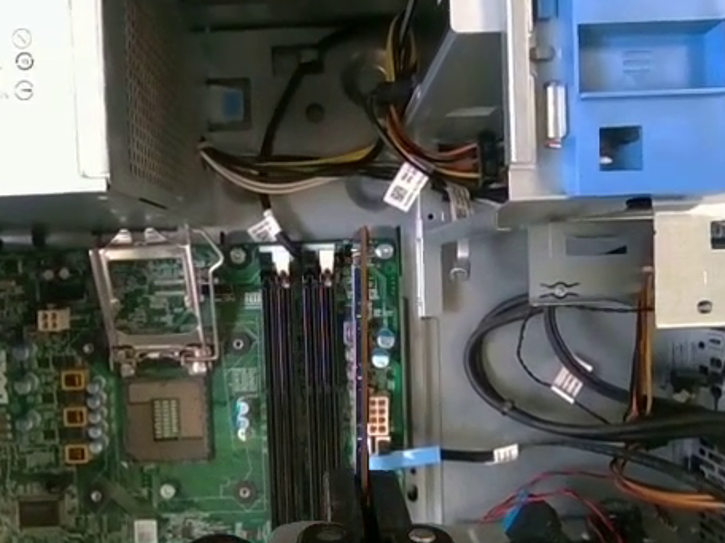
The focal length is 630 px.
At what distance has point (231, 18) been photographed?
306mm

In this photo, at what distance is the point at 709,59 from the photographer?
0.165 m

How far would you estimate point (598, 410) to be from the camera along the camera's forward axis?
0.325m

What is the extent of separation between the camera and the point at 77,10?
0.534ft

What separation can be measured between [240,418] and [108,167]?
17.6 cm

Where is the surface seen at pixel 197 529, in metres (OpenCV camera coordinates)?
(-0.083, 0.131, 0.307)

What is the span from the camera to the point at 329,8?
0.292m

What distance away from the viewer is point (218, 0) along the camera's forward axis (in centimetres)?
16.9

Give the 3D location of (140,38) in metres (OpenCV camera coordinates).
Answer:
(-0.071, -0.074, 0.198)

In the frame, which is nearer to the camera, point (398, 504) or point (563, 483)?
point (398, 504)

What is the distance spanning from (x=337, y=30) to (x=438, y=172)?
0.094m

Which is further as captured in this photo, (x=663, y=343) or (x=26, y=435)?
(x=663, y=343)

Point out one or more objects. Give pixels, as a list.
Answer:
- thin strip [363,369]

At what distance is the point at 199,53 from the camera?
0.300m

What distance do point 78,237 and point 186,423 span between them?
0.356 feet

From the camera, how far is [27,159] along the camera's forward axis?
16.2 cm

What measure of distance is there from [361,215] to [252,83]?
0.086m

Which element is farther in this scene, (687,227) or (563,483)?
(563,483)
